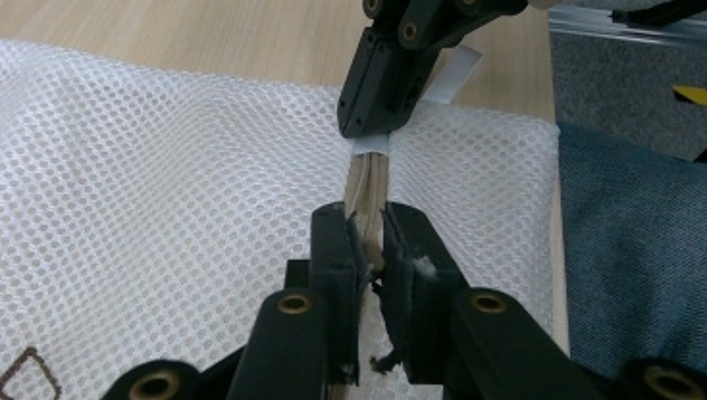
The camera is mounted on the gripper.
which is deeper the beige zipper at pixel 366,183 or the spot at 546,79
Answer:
spot at 546,79
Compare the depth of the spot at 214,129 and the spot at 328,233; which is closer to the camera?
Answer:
spot at 328,233
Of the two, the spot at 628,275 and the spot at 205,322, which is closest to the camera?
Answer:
spot at 205,322
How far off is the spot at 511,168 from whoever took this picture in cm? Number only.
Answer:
15.6
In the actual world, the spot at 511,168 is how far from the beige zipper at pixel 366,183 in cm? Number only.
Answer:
5.3
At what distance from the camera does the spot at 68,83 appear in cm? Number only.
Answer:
16.7
